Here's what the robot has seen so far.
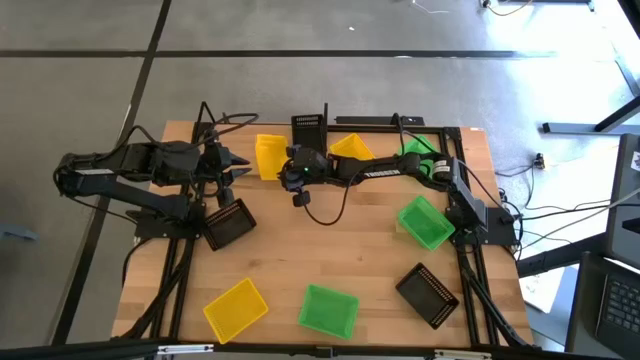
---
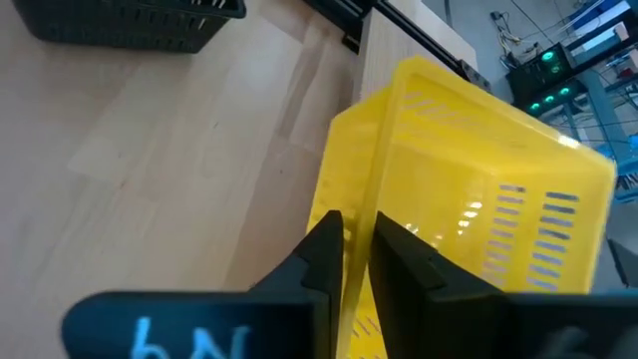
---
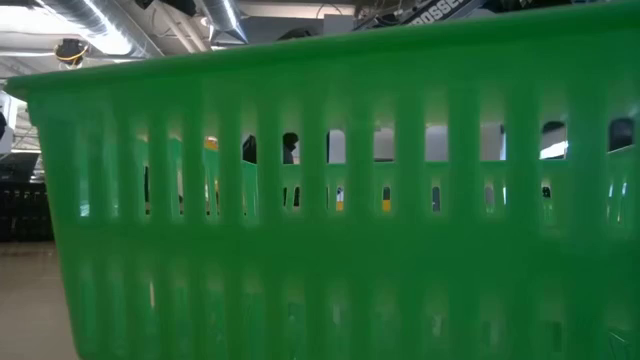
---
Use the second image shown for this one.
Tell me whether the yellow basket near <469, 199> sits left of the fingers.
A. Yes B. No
B
